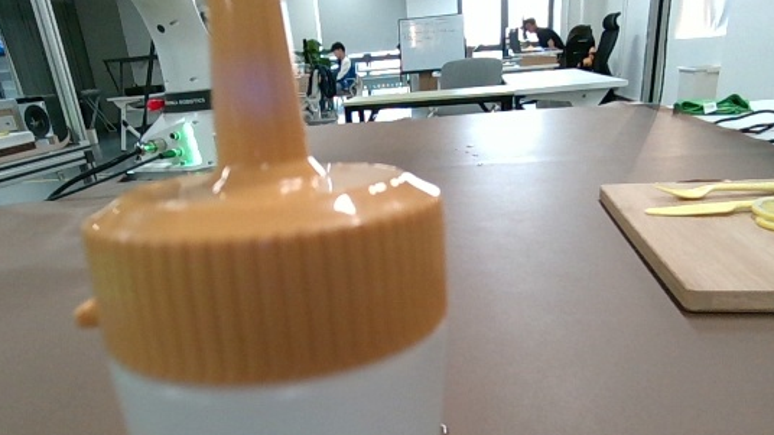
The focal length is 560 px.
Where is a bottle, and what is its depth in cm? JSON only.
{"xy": [269, 305], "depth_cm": 7.7}
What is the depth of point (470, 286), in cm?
45.7
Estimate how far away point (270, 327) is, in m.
0.08
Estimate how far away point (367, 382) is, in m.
0.09
